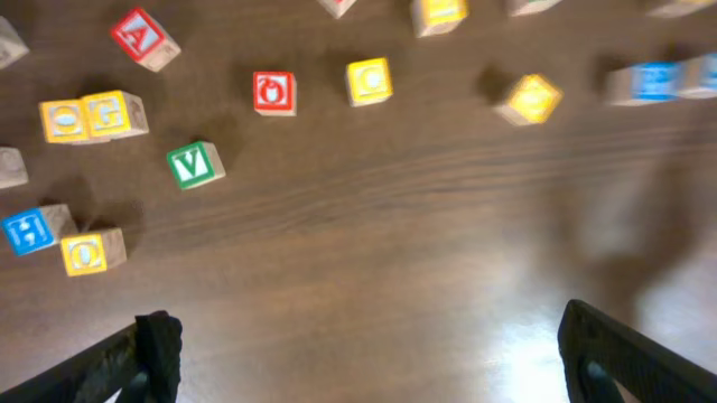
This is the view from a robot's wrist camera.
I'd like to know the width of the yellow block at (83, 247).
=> The yellow block at (83, 247) is approximately 3.2 cm in width.
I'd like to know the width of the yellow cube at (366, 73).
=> The yellow cube at (366, 73) is approximately 3.6 cm in width.
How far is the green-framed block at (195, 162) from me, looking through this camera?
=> The green-framed block at (195, 162) lies at roughly 30.4 cm from the camera.
